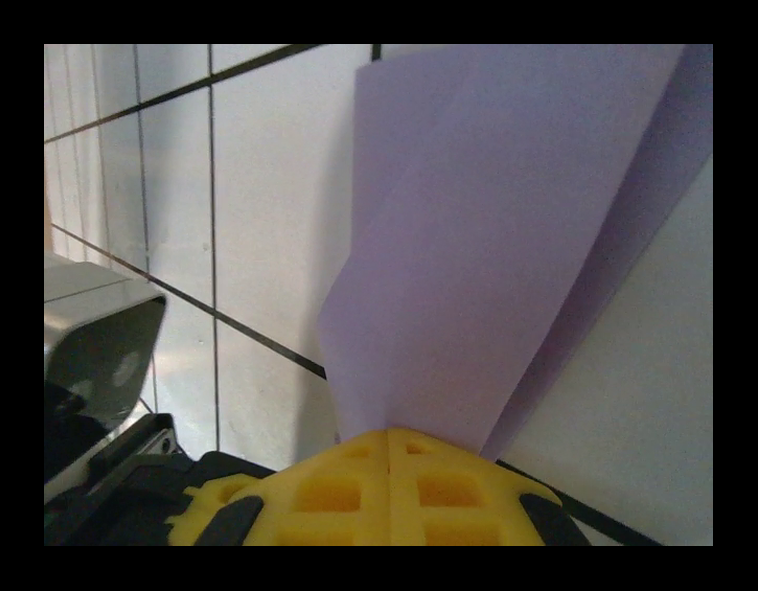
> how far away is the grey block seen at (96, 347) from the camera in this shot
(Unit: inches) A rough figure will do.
~4 inches.
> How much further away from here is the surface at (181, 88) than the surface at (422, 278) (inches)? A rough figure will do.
~4 inches.
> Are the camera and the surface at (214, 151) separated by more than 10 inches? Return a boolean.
False
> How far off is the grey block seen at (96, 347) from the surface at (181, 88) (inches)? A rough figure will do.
~6 inches.
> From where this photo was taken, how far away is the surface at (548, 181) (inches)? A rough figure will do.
~3 inches.
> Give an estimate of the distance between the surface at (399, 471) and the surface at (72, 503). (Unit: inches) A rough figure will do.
~4 inches.
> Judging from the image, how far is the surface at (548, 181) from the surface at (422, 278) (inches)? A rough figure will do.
~1 inch.
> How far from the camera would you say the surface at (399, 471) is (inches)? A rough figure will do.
~3 inches.
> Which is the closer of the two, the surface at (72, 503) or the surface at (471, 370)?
The surface at (471, 370).
